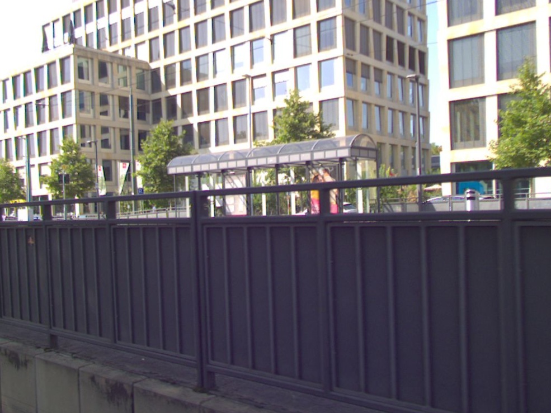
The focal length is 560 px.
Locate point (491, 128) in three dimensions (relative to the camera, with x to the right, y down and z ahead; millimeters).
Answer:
(12618, -4486, 34000)

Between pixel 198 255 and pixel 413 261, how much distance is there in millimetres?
7116

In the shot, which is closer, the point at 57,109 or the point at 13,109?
the point at 57,109

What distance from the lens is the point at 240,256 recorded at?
53.1 ft

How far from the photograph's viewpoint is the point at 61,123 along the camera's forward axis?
202 ft

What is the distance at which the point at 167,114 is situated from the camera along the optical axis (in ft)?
221

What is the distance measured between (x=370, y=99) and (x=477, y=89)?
22616mm

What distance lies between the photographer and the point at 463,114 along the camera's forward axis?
35086 millimetres

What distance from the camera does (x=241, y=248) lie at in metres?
16.6

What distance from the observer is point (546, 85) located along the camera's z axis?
32214 millimetres

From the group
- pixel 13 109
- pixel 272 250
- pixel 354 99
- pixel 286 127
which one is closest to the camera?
pixel 272 250

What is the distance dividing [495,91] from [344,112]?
65.3ft

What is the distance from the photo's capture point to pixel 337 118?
5266 cm

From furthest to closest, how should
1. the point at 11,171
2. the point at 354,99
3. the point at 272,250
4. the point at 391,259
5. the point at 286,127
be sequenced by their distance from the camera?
the point at 11,171 > the point at 354,99 > the point at 286,127 > the point at 272,250 > the point at 391,259

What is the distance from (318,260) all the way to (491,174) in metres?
23.6

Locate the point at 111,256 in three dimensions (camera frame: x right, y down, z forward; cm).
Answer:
(-540, 159, 1791)

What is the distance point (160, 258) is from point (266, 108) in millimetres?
41578

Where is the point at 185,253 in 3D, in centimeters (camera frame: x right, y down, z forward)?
(-292, 148, 1791)

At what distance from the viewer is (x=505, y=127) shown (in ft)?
90.9

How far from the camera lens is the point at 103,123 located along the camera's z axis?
2484 inches

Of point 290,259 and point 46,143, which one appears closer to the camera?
point 290,259

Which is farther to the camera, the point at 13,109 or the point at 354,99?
the point at 13,109

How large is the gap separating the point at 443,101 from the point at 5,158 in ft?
187
